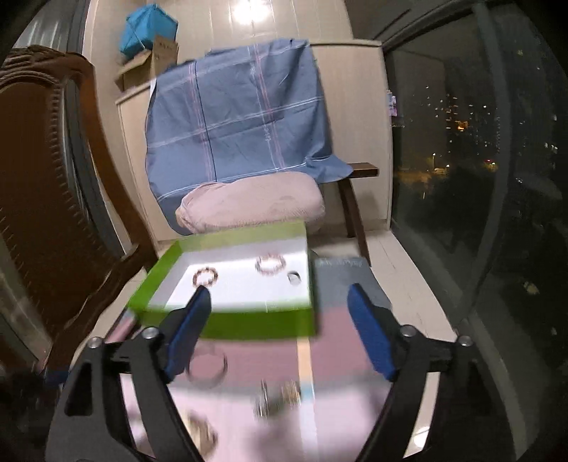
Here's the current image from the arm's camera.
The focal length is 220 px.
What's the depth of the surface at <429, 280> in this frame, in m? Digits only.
0.793
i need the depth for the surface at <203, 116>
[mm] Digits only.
929
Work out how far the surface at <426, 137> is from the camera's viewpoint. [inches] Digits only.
28.1
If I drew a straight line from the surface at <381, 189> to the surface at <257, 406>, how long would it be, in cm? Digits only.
118.5
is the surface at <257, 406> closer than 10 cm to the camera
No
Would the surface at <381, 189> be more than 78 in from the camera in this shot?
No
